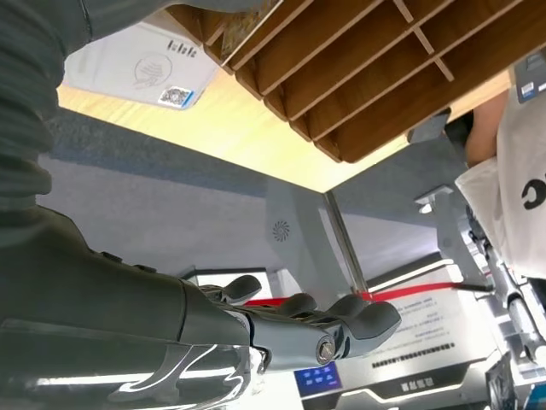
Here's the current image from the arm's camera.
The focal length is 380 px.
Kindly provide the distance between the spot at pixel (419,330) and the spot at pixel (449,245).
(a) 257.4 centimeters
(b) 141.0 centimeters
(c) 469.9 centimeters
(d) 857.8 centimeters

c

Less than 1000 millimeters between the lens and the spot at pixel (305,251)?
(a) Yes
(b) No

b

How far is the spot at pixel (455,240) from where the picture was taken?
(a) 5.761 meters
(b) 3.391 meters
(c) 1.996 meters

b

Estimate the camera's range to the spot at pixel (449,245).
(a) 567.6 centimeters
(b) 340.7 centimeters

b

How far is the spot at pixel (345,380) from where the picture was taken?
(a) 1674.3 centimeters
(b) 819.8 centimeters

b

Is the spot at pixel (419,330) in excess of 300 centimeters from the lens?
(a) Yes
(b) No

a

